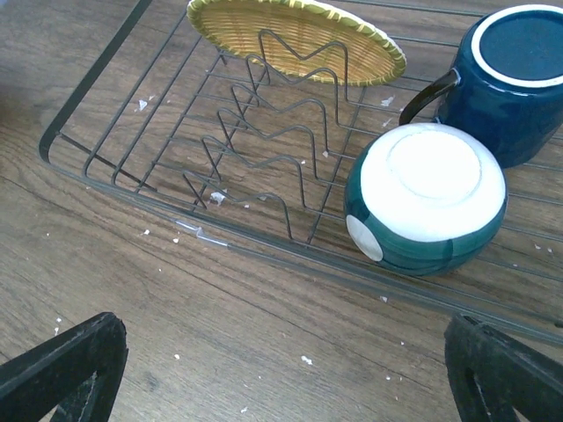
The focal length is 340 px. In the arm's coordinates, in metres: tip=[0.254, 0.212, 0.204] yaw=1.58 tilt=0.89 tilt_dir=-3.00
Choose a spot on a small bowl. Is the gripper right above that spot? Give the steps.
Small bowl: at (427, 193)
Spot straight below the gripper: (323, 360)
Gap right in the image ≈ 0.074 m
Gap up in the image ≈ 0.092 m
Image right, in the arm's axes = (cos(yaw), sin(yaw)) = (cos(1.58), sin(1.58)) = (-0.009, 1.000)
Image up, in the arm's axes = (-sin(yaw), cos(yaw)) = (-1.000, -0.009)
Move = gap right × image right + gap up × image up = 0.074 × (-0.009, 1.000) + 0.092 × (-1.000, -0.009) = (-0.093, 0.073) m
New position = tip + move = (0.254, 0.212) + (-0.093, 0.073) = (0.161, 0.285) m
Distance to move = √((-0.093)² + 0.073²) = 0.118 m
Lined up (within 0.02 m)? 0.118 ≥ 0.02, so no
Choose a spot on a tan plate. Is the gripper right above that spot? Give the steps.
Tan plate: at (308, 24)
Spot straight below the gripper: (323, 360)
Gap right in the image ≈ 0.005 m (measured parallel to the ground, though from here the point appears left of the landing spot)
Gap up in the image ≈ 0.234 m
Image right, in the arm's axes = (cos(yaw), sin(yaw)) = (cos(1.58), sin(1.58)) = (-0.009, 1.000)
Image up, in the arm's axes = (-sin(yaw), cos(yaw)) = (-1.000, -0.009)
Move = gap right × image right + gap up × image up = 0.005 × (-0.009, 1.000) + 0.234 × (-1.000, -0.009) = (-0.234, 0.003) m
New position = tip + move = (0.254, 0.212) + (-0.234, 0.003) = (0.020, 0.215) m
Distance to move = √((-0.234)² + 0.003²) = 0.234 m
Lined up (within 0.02 m)? 0.234 ≥ 0.02, so no
